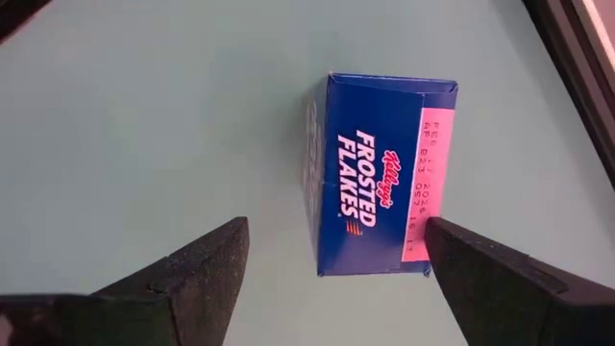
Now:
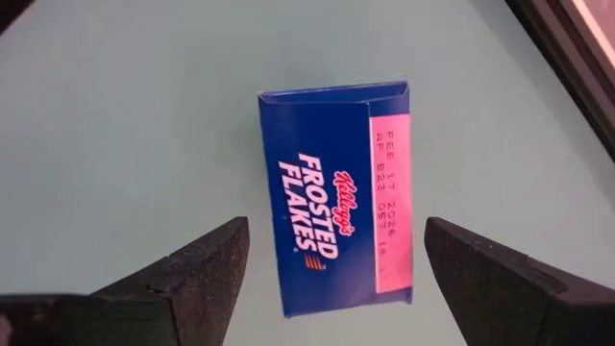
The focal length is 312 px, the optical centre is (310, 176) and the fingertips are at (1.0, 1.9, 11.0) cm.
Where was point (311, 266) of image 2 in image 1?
[351, 231]
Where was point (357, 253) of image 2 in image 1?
[391, 224]
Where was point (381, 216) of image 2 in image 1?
[417, 195]
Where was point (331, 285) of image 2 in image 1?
[364, 250]
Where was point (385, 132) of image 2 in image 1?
[433, 122]
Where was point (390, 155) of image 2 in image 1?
[433, 142]
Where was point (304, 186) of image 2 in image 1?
[356, 160]
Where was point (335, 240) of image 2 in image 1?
[374, 210]
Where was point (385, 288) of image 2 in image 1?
[409, 258]
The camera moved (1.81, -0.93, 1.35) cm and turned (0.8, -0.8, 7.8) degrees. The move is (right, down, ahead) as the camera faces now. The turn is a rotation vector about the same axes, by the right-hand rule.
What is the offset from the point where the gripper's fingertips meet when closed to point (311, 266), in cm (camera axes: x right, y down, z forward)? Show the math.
Match in image 1: (351, 231)
Lens distortion: small
With the camera's turn undone = (351, 231) rotated by (-0.8, 0.8, -7.8) degrees = (363, 229)
Disparity in x = 363 - 311 = 52 px
Pixels from centre = 363 - 310 = 53 px
Depth = (focal length × move right - pixels from centre × move ahead) / disparity = (312 × 1.81 - 53 × 1.35) / 52 = (564.72 - 71.55) / 52 = 493.17 / 52 = 9.5 cm
Right of the camera = (x - centre x) × depth / focal length = (311 - 310) × 9.5 / 312 = 0.0 cm
Down from the camera = (y - centre y) × depth / focal length = (266 - 176) × 9.5 / 312 = 2.7 cm
From the fingertips = (right, down, depth) - fingertips = (0.0, 2.7, 9.5) - (1.0, 1.9, 11.0) = (-1.0, 0.8, -1.5) cm
Between the fingers? yes
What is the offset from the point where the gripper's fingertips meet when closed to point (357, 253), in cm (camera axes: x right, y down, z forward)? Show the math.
Match in image 1: (391, 224)
Lens distortion: small
With the camera's turn undone = (391, 224) rotated by (-0.8, 0.8, -7.8) degrees = (402, 217)
Disparity in x = 402 - 357 = 45 px
Pixels from centre = 402 - 310 = 92 px
Depth = (focal length × move right - pixels from centre × move ahead) / disparity = (312 × 1.81 - 92 × 1.35) / 45 = (564.72 - 124.2) / 45 = 440.52 / 45 = 9.8 cm
Right of the camera = (x - centre x) × depth / focal length = (357 - 310) × 9.8 / 312 = 1.5 cm
Down from the camera = (y - centre y) × depth / focal length = (253 - 176) × 9.8 / 312 = 2.4 cm
From the fingertips = (right, down, depth) - fingertips = (1.5, 2.4, 9.8) - (1.0, 1.9, 11.0) = (0.5, 0.5, -1.2) cm
Between the fingers? yes
